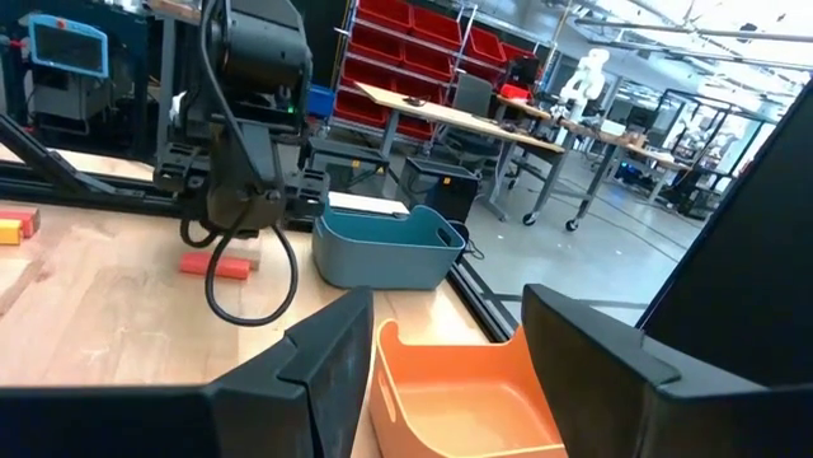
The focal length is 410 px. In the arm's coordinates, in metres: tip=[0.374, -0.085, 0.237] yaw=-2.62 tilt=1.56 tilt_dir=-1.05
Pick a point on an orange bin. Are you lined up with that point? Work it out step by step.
Orange bin: pixel (459, 405)
Going straight down, the gripper lands: below the picture
Offset right in the picture ≈ 0.101 m
Offset up in the picture ≈ 0.222 m
Picture right, in the arm's axes = (cos(yaw), sin(yaw)) = (cos(-2.62), sin(-2.62)) = (-0.867, -0.498)
Picture up, in the arm's axes = (-sin(yaw), cos(yaw)) = (0.498, -0.867)
Move = offset right · picture right + offset up · picture up = 0.101 · (-0.867, -0.498) + 0.222 · (0.498, -0.867) = (0.023, -0.243) m
Target = tip + move = (0.374, -0.085) + (0.023, -0.243) = (0.397, -0.328) m
Length of the move = √(0.023² + (-0.243)²) = 0.244 m
Lined up (within 0.02 m)? 0.244 ≥ 0.02, so no
